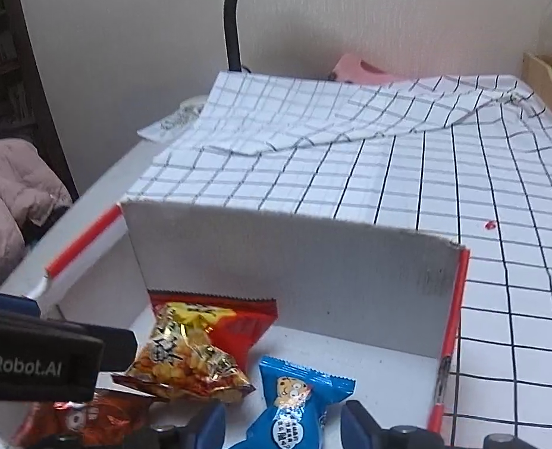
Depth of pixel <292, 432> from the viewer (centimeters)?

Depth: 24.5 cm.

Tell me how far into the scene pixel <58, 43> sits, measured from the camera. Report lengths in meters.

Maybe 1.057 m.

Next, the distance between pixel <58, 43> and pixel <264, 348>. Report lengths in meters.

approx 1.112 m

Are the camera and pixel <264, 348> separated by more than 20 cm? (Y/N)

Y.

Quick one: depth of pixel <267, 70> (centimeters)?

Looks like 103.2 cm.

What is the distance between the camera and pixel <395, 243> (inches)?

I'd say 11.1 in.

